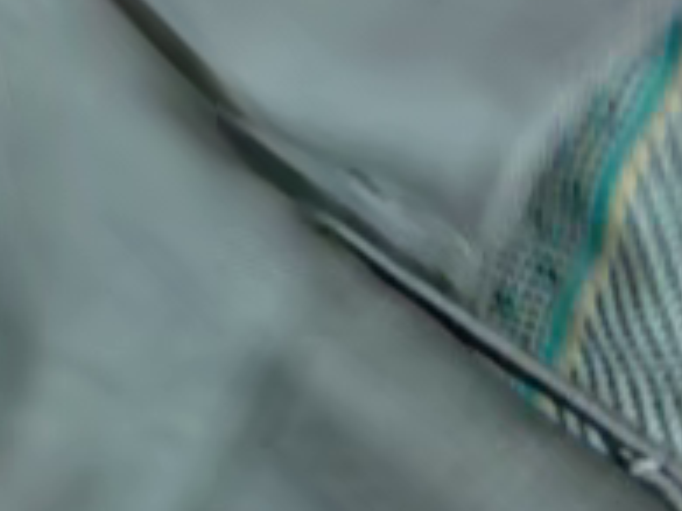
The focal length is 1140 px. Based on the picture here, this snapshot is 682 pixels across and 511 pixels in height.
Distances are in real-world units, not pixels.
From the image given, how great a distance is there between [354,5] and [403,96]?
0.016 m

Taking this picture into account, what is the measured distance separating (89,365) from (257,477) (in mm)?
32

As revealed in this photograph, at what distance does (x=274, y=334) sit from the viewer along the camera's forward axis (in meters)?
0.168

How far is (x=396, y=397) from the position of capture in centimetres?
16.2

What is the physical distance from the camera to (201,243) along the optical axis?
171 mm

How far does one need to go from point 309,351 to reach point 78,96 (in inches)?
2.14

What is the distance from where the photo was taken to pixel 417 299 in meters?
0.165

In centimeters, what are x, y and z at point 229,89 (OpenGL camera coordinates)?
(-1.7, 2.5, -17.1)

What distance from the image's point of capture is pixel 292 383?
0.547ft

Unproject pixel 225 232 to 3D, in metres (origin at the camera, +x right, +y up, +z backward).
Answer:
(-0.018, 0.003, -0.170)

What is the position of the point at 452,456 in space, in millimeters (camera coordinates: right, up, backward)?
(14, -27, -160)

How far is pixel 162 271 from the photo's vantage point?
17.3 centimetres

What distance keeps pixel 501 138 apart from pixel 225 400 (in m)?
0.054

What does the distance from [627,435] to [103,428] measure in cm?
7.4

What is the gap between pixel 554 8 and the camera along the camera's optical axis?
16.1 cm

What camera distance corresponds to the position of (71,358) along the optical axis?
0.177m

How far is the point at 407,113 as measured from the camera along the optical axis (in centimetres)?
16.4
